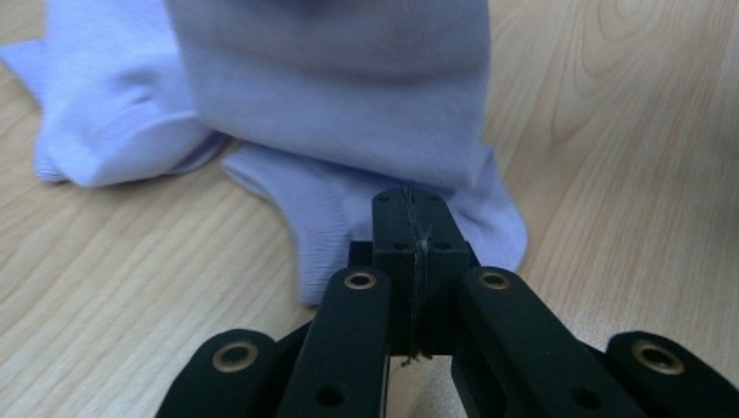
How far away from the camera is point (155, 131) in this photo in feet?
0.406

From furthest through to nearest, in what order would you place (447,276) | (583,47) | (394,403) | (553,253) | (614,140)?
(583,47), (614,140), (553,253), (394,403), (447,276)

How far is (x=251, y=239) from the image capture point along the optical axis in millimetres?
124

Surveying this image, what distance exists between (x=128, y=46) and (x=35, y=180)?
0.059 m

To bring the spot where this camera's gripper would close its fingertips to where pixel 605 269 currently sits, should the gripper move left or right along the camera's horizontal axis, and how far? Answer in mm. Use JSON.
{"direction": "right", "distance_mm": 65}

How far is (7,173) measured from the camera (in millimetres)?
137

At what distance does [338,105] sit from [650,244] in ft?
0.365

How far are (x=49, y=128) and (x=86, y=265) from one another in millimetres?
52

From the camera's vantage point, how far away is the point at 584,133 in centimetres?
14.9

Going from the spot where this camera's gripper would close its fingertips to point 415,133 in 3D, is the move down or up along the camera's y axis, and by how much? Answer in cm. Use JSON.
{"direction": "up", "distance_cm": 2.9}

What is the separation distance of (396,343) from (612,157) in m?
0.118

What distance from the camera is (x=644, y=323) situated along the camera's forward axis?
0.364 feet

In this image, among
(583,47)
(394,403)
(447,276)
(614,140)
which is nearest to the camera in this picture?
(447,276)

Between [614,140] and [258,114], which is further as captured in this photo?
[614,140]

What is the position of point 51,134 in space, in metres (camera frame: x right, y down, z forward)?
(-0.110, -0.026, 0.129)

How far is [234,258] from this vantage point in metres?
0.120

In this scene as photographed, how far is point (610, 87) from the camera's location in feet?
0.534

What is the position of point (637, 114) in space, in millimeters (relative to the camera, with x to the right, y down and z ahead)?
(110, -39, 155)

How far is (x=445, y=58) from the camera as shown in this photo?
0.090 metres

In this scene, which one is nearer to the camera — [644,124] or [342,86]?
[342,86]

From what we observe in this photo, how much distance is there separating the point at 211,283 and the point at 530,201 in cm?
11.0

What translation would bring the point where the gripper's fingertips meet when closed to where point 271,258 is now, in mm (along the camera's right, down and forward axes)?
(-41, 8, 7)

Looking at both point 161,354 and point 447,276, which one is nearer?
point 447,276

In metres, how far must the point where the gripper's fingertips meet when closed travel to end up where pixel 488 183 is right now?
0.030

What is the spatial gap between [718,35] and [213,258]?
0.811 ft

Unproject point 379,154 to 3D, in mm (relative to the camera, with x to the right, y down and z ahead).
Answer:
(3, -16, 110)

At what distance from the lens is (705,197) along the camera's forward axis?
134 mm
